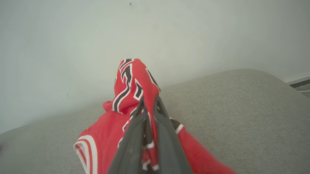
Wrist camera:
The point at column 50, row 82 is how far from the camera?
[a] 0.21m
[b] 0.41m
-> b
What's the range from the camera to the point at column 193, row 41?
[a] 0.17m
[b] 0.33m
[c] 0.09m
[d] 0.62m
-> b
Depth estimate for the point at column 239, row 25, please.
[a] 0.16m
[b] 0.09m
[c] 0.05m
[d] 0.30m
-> d
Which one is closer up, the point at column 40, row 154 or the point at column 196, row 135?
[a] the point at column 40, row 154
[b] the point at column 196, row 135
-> b
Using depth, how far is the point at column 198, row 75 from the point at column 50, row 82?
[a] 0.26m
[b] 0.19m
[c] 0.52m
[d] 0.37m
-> c
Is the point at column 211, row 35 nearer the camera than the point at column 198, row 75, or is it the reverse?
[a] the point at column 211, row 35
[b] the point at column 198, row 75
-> a
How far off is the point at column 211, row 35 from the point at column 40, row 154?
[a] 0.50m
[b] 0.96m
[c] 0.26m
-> a
